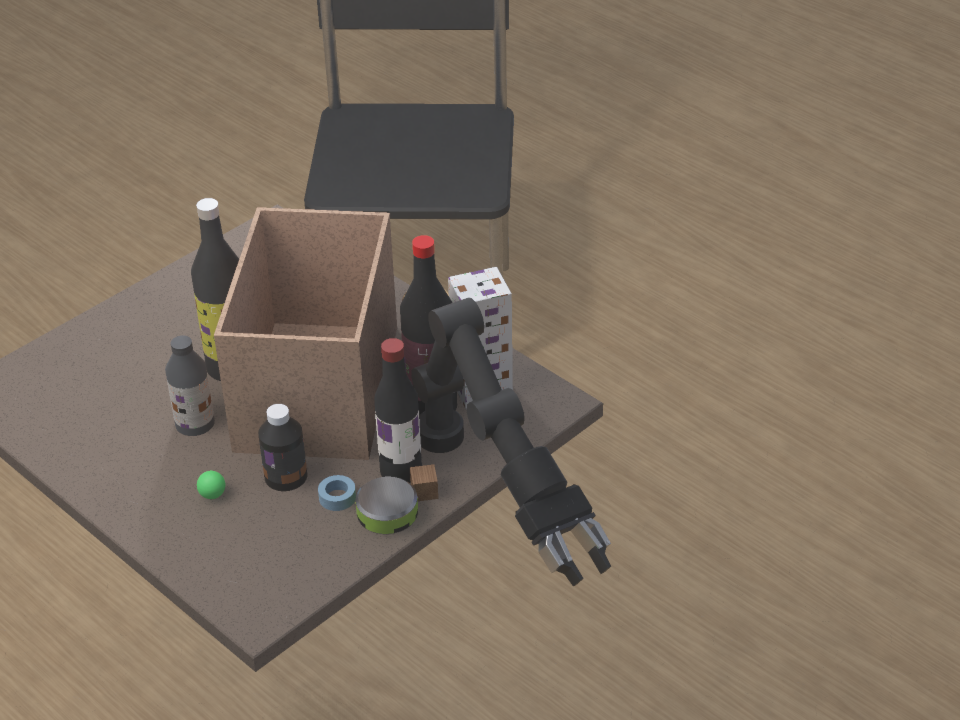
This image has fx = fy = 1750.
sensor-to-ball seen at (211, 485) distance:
2.43m
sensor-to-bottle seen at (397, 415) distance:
2.39m
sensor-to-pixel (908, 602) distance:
3.45m
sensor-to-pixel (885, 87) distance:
4.89m
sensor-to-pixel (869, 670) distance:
3.32m
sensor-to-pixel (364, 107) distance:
4.01m
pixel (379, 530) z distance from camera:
2.39m
